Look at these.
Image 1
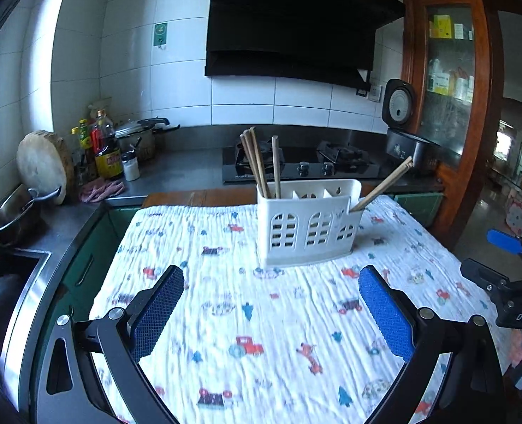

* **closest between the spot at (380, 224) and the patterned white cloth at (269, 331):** the patterned white cloth at (269, 331)
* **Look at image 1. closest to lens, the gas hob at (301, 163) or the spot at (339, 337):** the spot at (339, 337)
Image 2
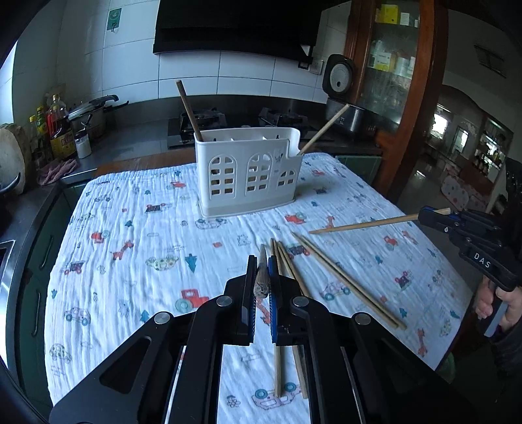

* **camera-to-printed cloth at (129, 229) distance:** 11.9 inches
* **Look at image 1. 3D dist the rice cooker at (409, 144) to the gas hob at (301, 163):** 23.6 inches
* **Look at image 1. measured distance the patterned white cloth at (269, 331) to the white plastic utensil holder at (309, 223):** 7.1 inches
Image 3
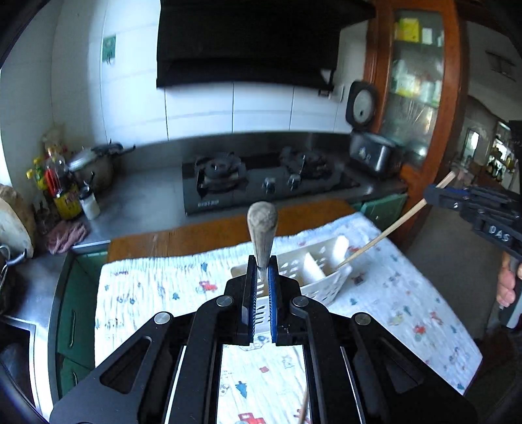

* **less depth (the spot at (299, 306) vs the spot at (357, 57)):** the spot at (299, 306)
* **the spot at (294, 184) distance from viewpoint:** 30.7 inches
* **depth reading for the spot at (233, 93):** 33.4 inches
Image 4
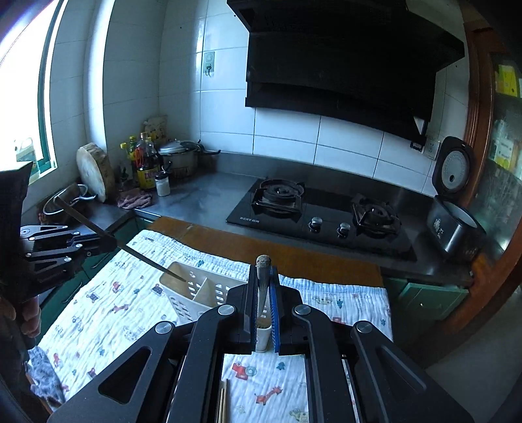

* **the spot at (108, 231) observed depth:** 25.3 inches
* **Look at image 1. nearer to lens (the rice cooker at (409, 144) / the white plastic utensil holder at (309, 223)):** the white plastic utensil holder
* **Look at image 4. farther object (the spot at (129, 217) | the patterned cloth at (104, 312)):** the spot at (129, 217)
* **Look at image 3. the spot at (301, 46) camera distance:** 28.0 inches
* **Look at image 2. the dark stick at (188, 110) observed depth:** 9.1 inches
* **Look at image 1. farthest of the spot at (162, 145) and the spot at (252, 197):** the spot at (162, 145)
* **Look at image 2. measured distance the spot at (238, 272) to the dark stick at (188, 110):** 9.2 inches
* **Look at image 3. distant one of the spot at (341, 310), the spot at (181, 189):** the spot at (181, 189)
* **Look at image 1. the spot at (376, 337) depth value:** 9.9 inches
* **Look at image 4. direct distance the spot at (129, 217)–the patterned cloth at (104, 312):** 20.0 inches
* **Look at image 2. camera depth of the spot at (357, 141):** 39.1 inches
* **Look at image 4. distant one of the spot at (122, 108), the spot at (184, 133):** the spot at (184, 133)
